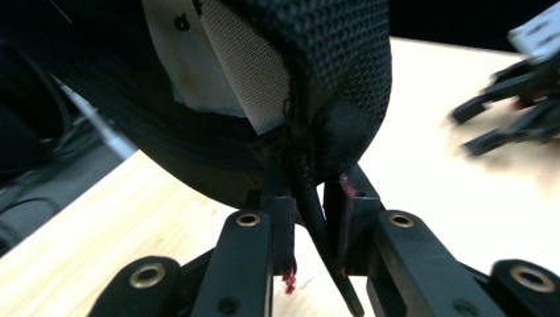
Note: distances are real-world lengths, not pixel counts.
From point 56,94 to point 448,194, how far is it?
1836 mm

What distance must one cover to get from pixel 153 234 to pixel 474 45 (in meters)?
0.631

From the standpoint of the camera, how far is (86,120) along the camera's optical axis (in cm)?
172.1

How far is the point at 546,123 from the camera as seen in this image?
273 mm

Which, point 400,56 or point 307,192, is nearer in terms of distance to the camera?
point 307,192

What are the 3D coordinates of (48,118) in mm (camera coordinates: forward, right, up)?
(1499, -1237, 223)

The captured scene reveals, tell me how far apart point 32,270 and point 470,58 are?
695mm

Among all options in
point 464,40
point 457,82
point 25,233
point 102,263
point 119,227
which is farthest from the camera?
point 25,233

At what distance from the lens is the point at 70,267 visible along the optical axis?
342 millimetres

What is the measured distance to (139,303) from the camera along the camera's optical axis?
50mm

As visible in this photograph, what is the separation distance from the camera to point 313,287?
0.276m

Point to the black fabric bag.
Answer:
(278,99)

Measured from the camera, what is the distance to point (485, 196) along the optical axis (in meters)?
0.303

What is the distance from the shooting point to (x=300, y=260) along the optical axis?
29.5 centimetres

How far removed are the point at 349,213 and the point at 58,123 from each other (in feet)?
6.335

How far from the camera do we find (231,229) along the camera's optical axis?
67mm

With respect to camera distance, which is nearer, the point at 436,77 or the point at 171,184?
the point at 171,184

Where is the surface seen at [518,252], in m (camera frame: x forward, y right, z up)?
(0.262, 0.220, -0.086)
